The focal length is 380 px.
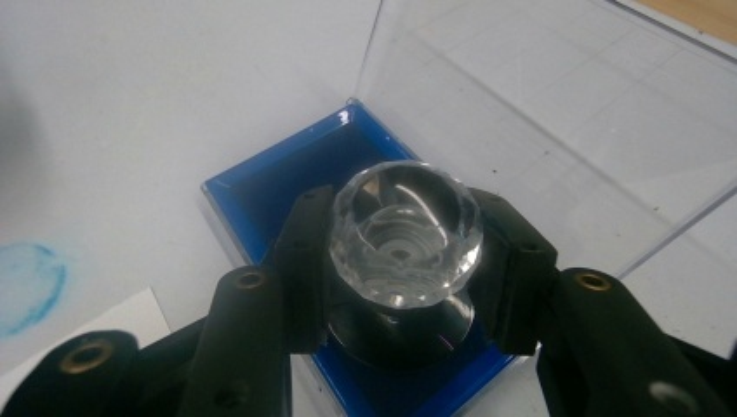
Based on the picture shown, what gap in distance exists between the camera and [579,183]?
0.181 meters

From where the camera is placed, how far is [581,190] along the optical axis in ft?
0.586

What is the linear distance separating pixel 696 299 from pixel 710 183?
64mm

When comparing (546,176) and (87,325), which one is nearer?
(87,325)

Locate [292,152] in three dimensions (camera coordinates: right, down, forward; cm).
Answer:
(-3.5, -2.6, 17.7)

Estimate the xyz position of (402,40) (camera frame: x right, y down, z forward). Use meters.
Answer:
(0.022, -0.108, 0.243)

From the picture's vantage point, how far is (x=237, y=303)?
0.065 m

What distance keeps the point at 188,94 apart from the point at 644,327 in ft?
0.779

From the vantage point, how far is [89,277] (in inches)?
6.42

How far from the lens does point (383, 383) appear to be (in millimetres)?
124

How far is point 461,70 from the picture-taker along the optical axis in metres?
0.226

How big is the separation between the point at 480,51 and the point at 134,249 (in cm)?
22.1

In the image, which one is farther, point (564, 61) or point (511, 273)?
point (564, 61)

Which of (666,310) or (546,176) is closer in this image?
(666,310)

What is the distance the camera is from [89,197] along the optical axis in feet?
0.609

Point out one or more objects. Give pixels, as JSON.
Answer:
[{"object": "stamp", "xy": [405, 231]}]

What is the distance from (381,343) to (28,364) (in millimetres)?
146

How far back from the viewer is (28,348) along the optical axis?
148 millimetres
